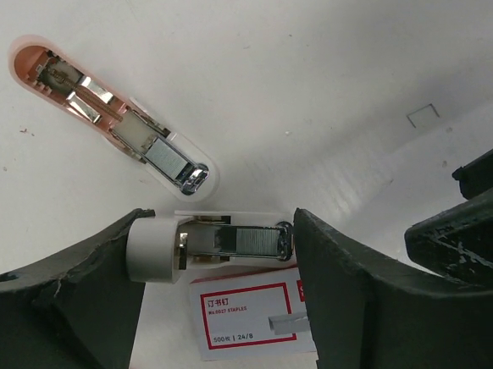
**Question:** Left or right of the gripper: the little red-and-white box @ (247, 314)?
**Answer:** Right, judging by the image.

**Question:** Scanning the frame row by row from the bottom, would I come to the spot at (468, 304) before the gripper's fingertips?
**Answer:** Yes.

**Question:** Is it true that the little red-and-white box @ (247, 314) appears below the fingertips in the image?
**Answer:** Yes.

